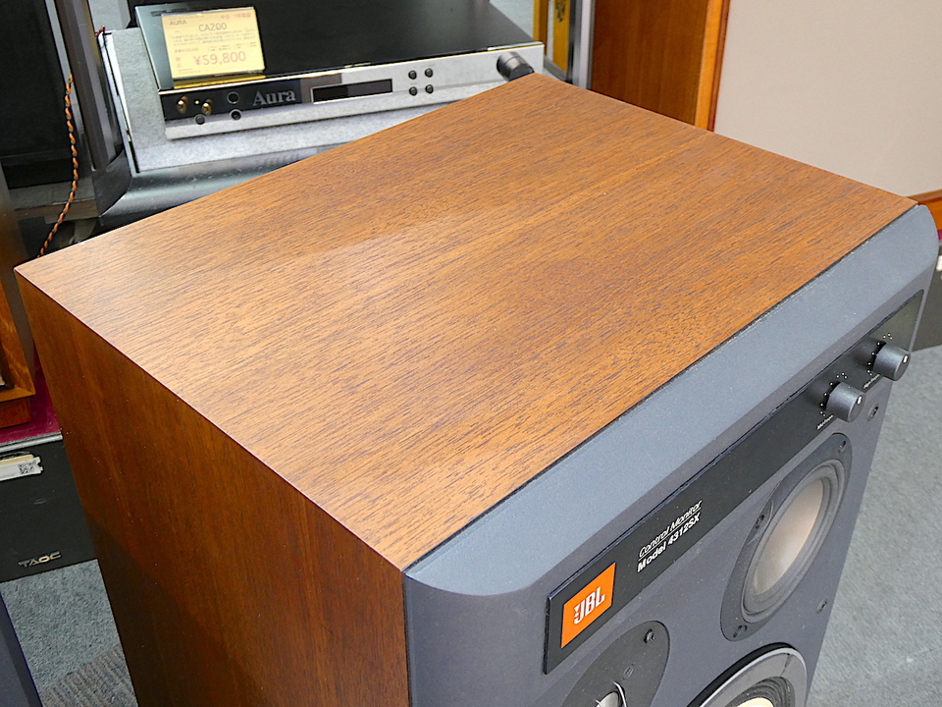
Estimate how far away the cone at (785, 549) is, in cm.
51.5
